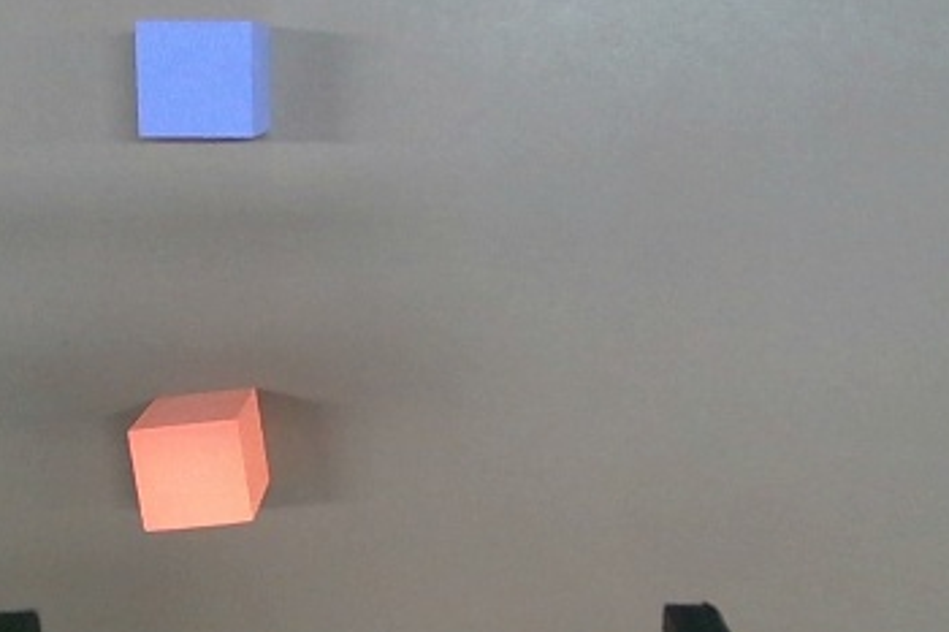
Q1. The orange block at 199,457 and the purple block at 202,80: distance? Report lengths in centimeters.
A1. Roughly 20.6 centimeters.

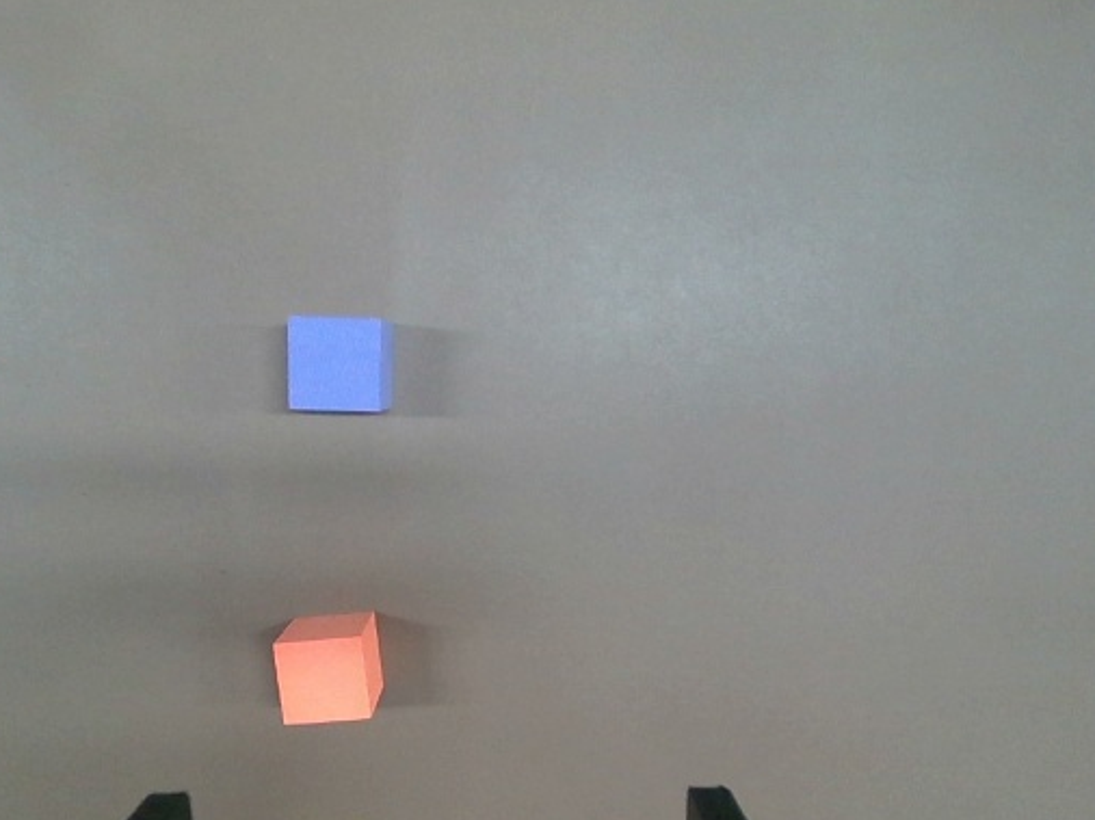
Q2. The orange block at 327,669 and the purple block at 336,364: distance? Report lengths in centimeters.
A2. Roughly 20.9 centimeters.

